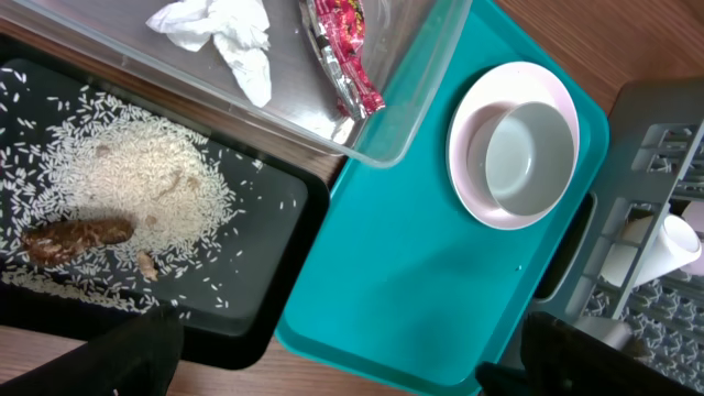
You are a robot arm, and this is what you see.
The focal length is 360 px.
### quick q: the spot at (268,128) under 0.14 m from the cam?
no

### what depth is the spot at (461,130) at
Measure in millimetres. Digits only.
383

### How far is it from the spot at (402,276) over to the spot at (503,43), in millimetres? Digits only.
281

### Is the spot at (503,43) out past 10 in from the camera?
yes

